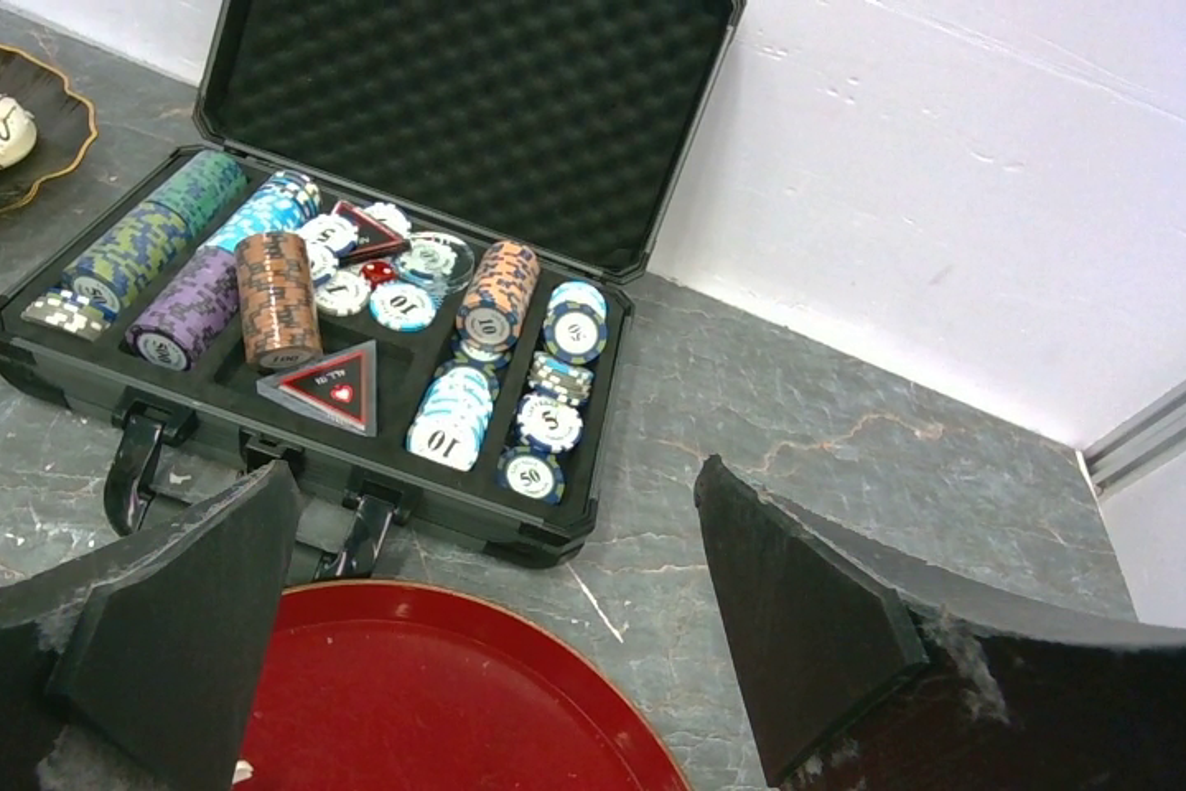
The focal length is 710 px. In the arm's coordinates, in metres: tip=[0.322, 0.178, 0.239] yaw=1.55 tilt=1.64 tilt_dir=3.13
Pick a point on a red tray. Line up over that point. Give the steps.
Red tray: pixel (422, 696)
Spot straight below the gripper: (381, 779)
Error right in the picture: about 0.015 m
Error up in the picture: about 0.036 m
Picture right, in the arm's axes = (cos(yaw), sin(yaw)) = (cos(1.55), sin(1.55)) = (0.021, 1.000)
Picture up, in the arm's axes = (-sin(yaw), cos(yaw)) = (-1.000, 0.021)
Move = error right * picture right + error up * picture up = 0.015 * (0.021, 1.000) + 0.036 * (-1.000, 0.021) = (-0.036, 0.016) m
Target = tip + move = (0.322, 0.178) + (-0.036, 0.016) = (0.286, 0.194) m
Distance to move = sqrt((-0.036)^2 + 0.016^2) = 0.039 m
Already lined up (within 0.02 m)? 0.039 >= 0.02, so no
